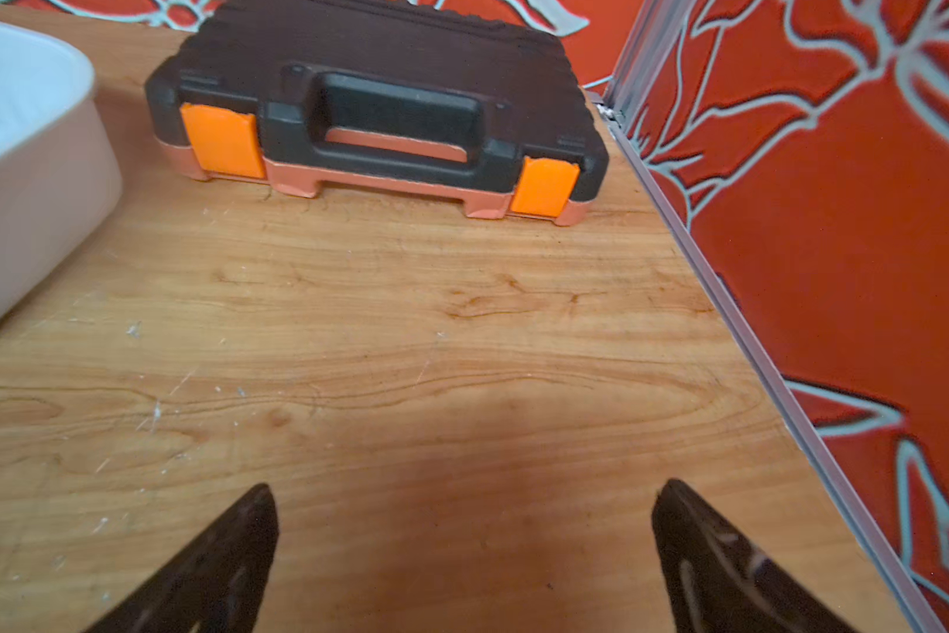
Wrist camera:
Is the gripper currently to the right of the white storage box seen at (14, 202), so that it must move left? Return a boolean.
True

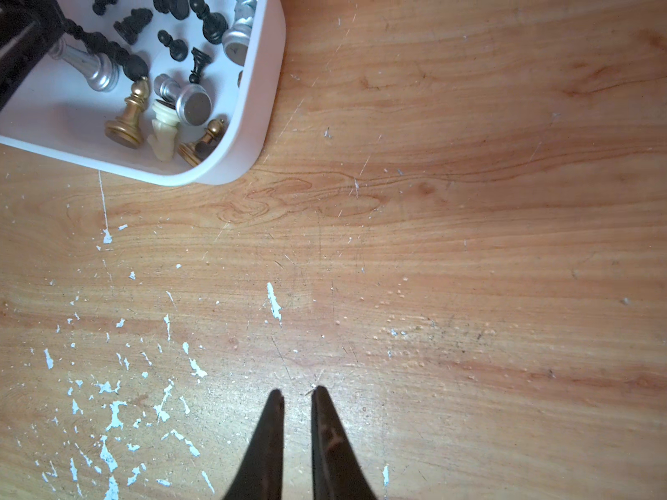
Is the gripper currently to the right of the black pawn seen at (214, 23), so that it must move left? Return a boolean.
True

